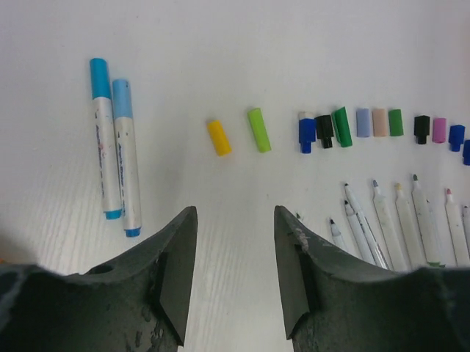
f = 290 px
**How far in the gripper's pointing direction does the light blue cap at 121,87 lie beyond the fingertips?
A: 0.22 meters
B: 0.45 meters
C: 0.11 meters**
C

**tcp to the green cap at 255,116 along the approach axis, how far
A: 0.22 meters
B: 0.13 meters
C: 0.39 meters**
B

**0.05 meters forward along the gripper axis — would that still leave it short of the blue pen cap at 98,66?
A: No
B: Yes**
B

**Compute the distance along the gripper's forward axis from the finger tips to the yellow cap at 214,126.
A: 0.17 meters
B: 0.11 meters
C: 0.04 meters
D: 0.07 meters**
B

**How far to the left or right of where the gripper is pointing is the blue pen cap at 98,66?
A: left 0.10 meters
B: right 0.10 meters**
A

